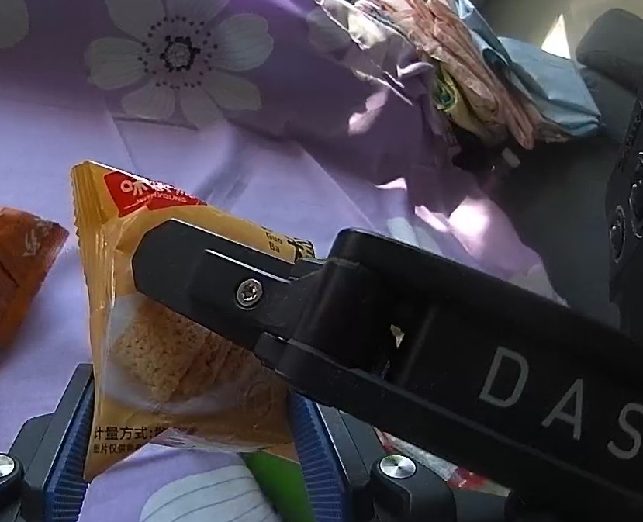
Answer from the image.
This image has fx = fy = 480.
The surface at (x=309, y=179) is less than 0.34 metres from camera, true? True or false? false
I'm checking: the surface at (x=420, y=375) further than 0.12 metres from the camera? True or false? false
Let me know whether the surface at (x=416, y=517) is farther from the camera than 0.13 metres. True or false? false
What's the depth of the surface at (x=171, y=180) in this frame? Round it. 0.39 metres
